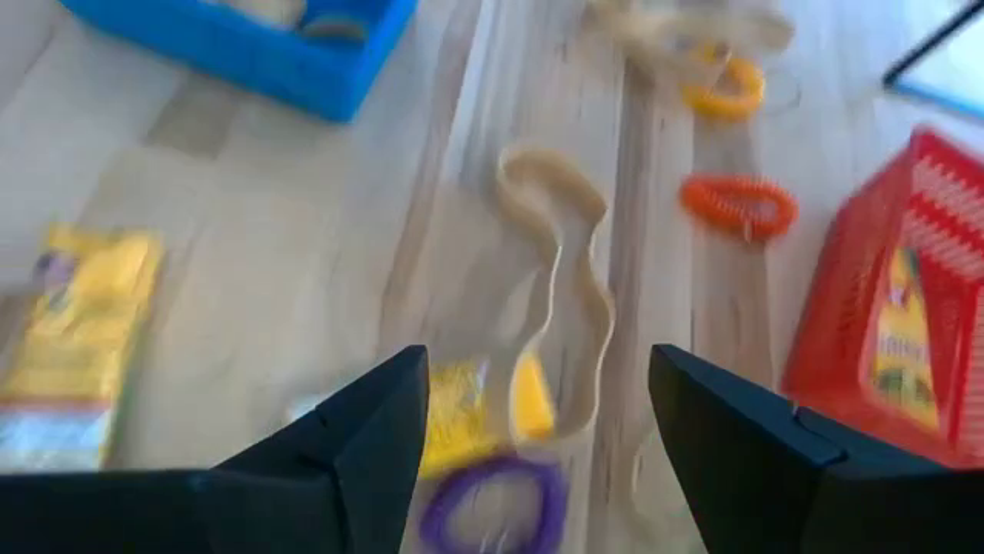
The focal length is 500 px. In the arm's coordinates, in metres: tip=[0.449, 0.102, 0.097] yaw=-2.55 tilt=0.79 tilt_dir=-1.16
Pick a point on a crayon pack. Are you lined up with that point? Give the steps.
Crayon pack: pixel (478, 407)
Spot straight below the gripper: (492, 414)
Gap right in the image ≈ -0.004 m
Gap up in the image ≈ 0.004 m
Image right, in the arm's axes = (cos(yaw), sin(yaw)) = (cos(-2.55), sin(-2.55)) = (-0.830, -0.558)
Image up, in the arm's axes = (-sin(yaw), cos(yaw)) = (0.558, -0.830)
Move = gap right * image right + gap up * image up = -0.004 * (-0.830, -0.558) + 0.004 * (0.558, -0.830) = (0.006, -0.001) m
Goal = tip + move = (0.449, 0.102) + (0.006, -0.001) = (0.455, 0.101) m
Length of the move = sqrt(0.006^2 + (-0.001)^2) = 0.006 m
Lined up (within 0.02 m)? 0.006 < 0.02, so yes
